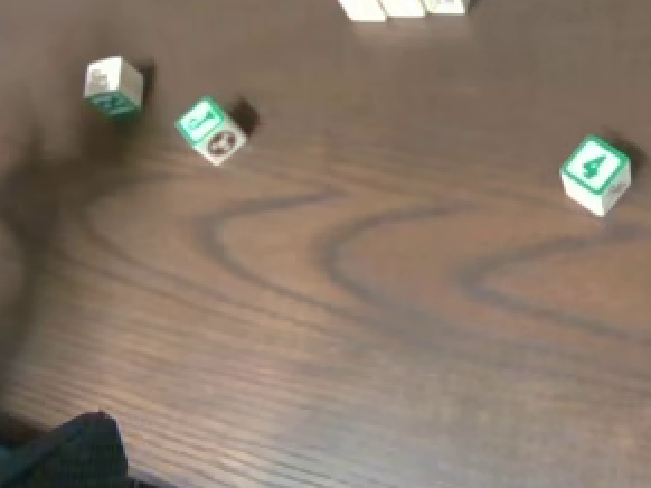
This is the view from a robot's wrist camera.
Depth of point (522,90) from the viewer, in centimetres? Say it as you would aloud. forty-six centimetres
Depth-wise, point (504,318) or point (180,115): which comes first? point (504,318)
Please report the distance between the lens and point (298,433). Use centimetres. Say it as you would aloud. forty-four centimetres
Taking 150 centimetres as the threshold, is point (27,101) beyond it from the camera? True or false? false
Find the real distance, not the image one, between point (27,101) and point (522,90). Use centimetres. Say it as you would aloud. forty-one centimetres
